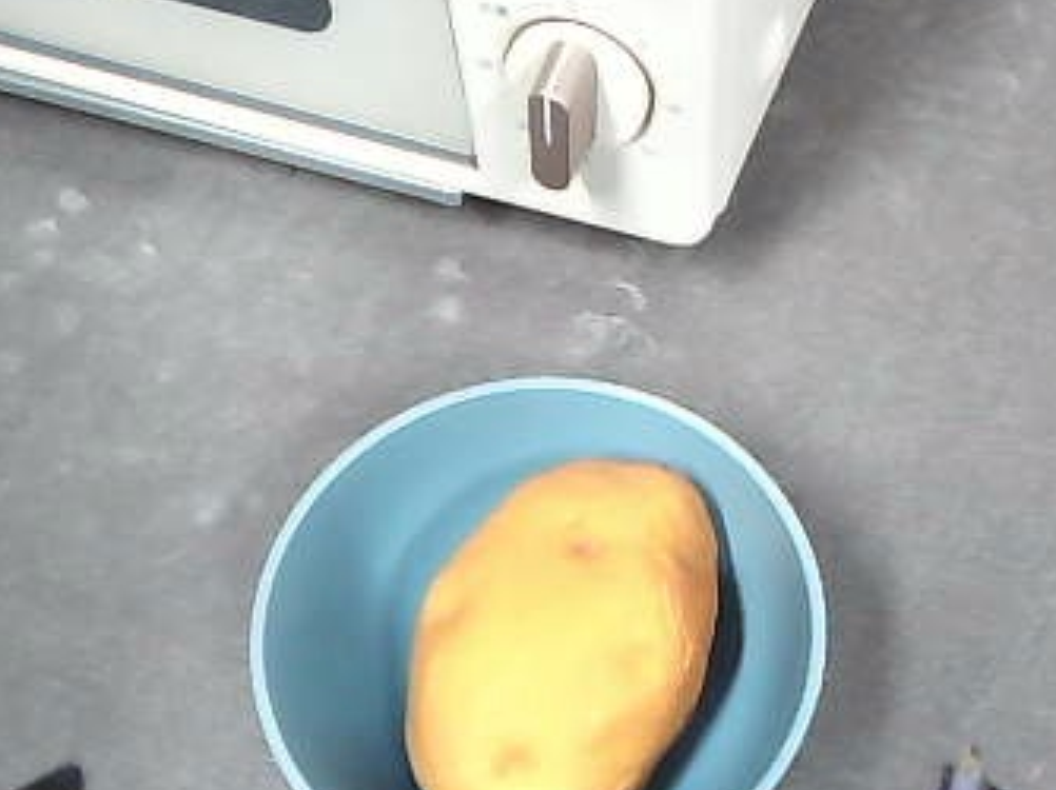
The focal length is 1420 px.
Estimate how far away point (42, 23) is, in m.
0.403
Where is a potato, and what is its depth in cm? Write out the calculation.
Location: (564, 630)
Edge pixels: (419, 632), (698, 684)
Apparent size = sqrt((698 - 419)**2 + (684 - 632)**2) = 284 px
True size ~ 6.1 cm
Depth = focal length * true size / apparent size = 1420 * 6.1 / 284 = 30.5 cm
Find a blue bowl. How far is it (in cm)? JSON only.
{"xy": [380, 519], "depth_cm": 33.9}
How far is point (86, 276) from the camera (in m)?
0.421
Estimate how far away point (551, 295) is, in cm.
40.4
